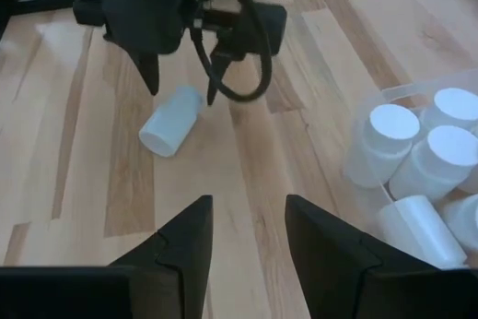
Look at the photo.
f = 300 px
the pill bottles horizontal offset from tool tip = Right: 14.1 cm
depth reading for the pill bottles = 21.7 cm
